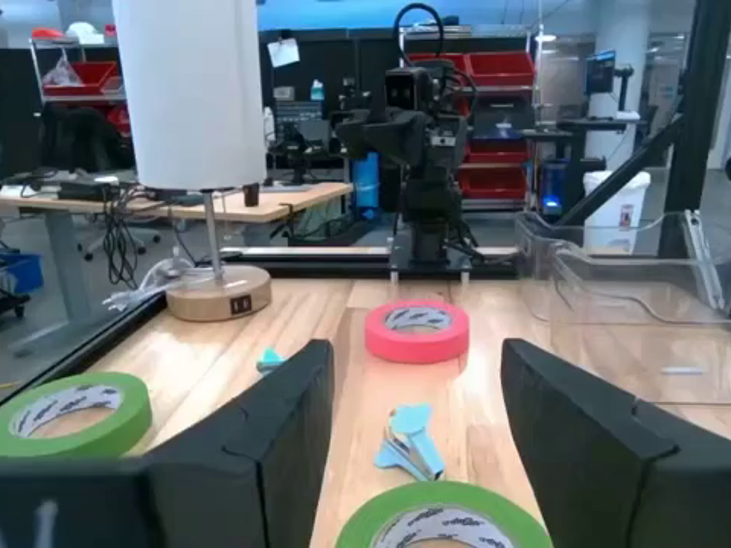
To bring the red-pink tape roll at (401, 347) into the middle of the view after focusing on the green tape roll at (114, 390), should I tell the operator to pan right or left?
Right.

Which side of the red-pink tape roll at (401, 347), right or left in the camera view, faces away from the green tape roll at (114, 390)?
Right.

